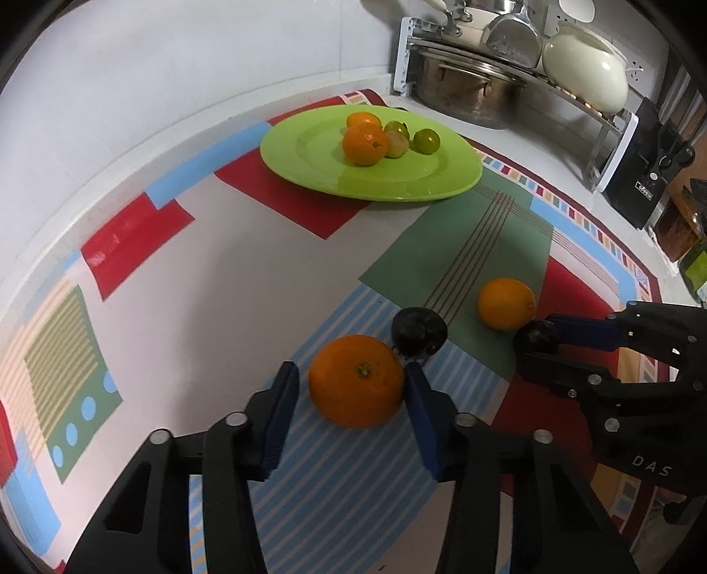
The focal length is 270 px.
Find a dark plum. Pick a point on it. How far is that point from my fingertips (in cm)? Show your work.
Where the fingertips would meet: at (350, 370), depth ≈ 13.1 cm
Dark plum: at (419, 332), depth ≈ 12.1 cm
Ahead = object depth − fingertip depth = 12.1 − 13.1 = -1.0 cm
Right of the fingertips ≈ 3.2 cm
Down from the fingertips ≈ -2.0 cm
Straight-line distance = √(ahead² + right² + down²) = √((-1.0)² + 3.2² + (-2.0)²) = 3.9 cm
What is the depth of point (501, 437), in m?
0.071
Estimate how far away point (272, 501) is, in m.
0.096
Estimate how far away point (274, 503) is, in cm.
9.6
